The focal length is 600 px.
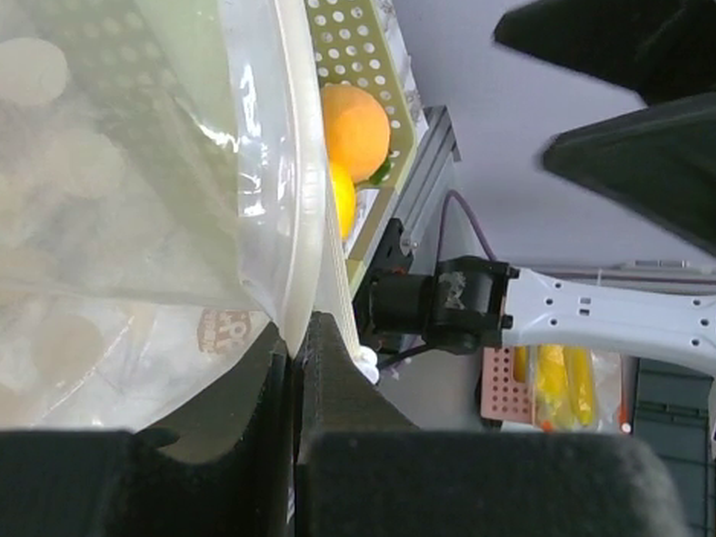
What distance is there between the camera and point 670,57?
0.872ft

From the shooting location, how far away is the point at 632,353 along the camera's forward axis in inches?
20.39

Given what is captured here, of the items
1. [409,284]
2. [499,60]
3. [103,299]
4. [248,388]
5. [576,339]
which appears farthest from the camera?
[499,60]

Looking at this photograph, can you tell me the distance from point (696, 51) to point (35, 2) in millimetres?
306

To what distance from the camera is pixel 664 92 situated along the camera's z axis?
0.897 feet

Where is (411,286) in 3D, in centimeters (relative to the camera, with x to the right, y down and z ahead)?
(5.3, 1.7, 60.7)

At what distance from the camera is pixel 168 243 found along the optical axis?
0.370 m

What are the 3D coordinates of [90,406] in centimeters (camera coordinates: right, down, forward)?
(-15.2, 7.9, 33.4)

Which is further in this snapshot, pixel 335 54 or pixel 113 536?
pixel 335 54

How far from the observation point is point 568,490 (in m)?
0.032

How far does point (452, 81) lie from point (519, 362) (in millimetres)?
438

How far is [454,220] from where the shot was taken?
85.3 centimetres

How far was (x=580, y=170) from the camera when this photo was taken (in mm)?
191

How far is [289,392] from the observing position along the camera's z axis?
0.305ft

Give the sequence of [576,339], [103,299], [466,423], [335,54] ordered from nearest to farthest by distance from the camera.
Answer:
[103,299] → [335,54] → [576,339] → [466,423]

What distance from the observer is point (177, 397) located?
0.394m

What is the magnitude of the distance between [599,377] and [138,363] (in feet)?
2.755

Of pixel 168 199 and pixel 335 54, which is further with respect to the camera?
pixel 335 54

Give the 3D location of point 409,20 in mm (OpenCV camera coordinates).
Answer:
(62, -299, 714)

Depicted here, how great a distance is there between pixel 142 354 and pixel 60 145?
13.6cm

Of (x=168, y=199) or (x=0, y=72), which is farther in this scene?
(x=168, y=199)

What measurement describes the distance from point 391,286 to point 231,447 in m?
0.549

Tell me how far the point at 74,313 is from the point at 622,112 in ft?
2.123
